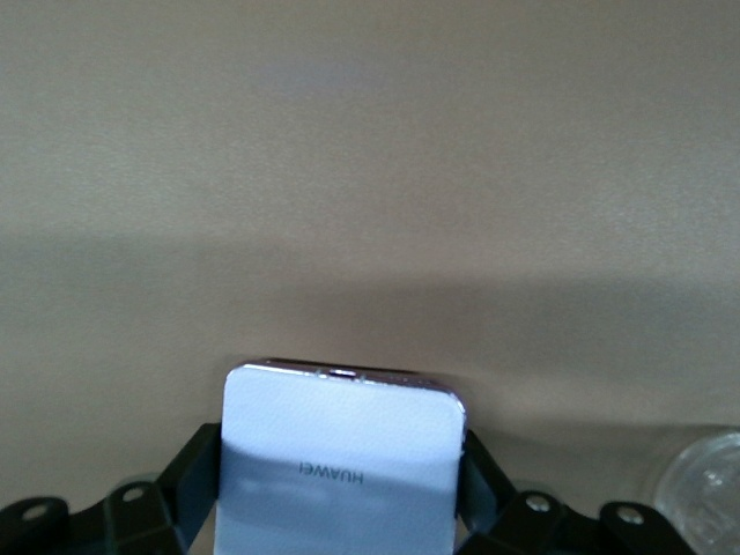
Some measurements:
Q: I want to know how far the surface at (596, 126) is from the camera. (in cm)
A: 14.1cm.
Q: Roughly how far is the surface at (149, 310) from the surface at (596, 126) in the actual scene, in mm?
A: 159mm.
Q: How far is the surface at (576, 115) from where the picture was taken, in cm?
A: 14.1cm.
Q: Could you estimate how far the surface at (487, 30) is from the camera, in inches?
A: 5.5in.
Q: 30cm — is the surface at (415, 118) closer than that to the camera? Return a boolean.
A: True
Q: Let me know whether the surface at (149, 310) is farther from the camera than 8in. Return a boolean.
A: False
